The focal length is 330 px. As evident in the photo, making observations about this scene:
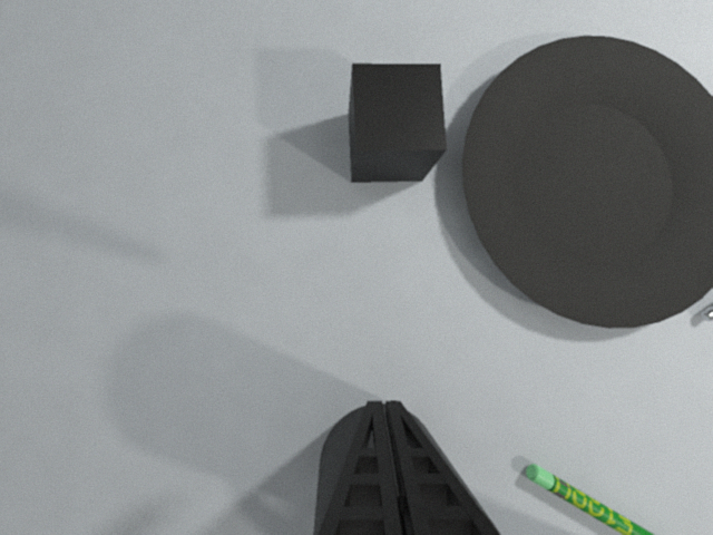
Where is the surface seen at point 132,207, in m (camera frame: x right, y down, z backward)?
(-0.134, -0.036, -0.196)

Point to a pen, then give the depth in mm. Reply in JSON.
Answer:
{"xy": [584, 502], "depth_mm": 190}

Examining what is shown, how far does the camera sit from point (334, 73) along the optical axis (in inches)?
8.36

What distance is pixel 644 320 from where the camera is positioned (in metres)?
0.197

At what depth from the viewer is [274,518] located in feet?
0.613

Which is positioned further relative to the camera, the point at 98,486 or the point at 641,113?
the point at 641,113

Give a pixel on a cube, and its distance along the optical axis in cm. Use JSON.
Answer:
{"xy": [396, 122], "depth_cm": 16.4}

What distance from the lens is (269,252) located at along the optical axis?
0.200m

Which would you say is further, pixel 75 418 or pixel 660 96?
pixel 660 96

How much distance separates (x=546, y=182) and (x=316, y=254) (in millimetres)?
154

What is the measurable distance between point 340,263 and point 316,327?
4.1 centimetres

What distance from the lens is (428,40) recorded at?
8.62 inches

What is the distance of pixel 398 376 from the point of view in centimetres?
19.8

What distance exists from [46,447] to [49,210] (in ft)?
0.439

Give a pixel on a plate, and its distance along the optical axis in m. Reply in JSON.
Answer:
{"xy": [595, 181], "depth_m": 0.214}

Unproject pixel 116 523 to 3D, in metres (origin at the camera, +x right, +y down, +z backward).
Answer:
(-0.132, 0.141, -0.181)

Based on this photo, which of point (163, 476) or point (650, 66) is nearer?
point (163, 476)

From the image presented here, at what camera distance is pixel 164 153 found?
0.201 m

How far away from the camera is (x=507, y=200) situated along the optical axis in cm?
20.3

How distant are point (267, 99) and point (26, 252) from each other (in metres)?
0.167
